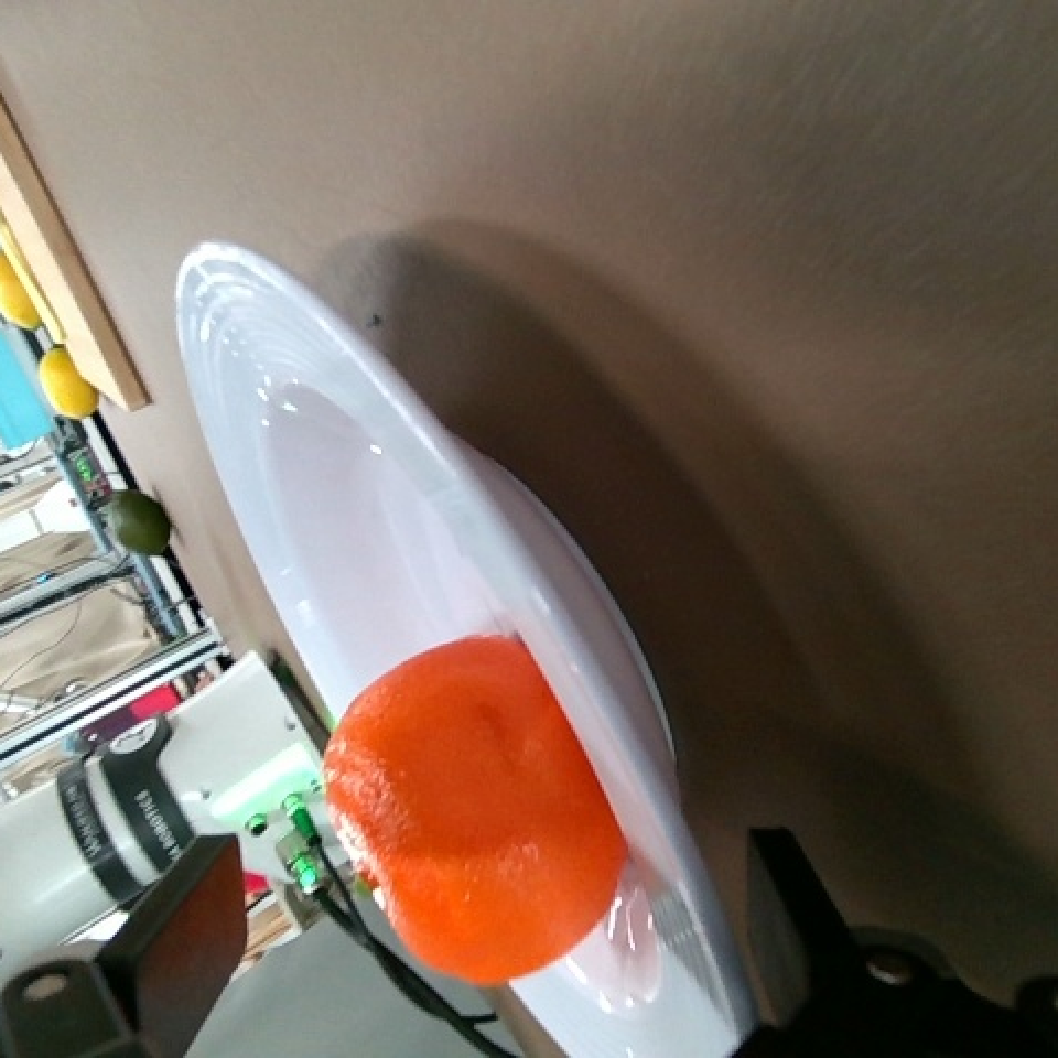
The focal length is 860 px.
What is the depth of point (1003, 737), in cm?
10.0
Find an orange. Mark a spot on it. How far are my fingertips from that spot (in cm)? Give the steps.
Where the fingertips would meet: at (497, 843), depth ≈ 16.4 cm
Orange: at (468, 805), depth ≈ 16.9 cm
Ahead = object depth - fingertip depth = 16.9 - 16.4 = 0.5 cm
Right of the fingertips ≈ -0.6 cm
Down from the fingertips ≈ -0.5 cm
Distance = √(ahead² + right² + down²) = √(0.5² + (-0.6)² + (-0.5)²) = 0.9 cm
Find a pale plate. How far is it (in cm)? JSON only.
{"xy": [395, 541], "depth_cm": 23.9}
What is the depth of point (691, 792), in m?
0.18
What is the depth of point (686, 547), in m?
0.14
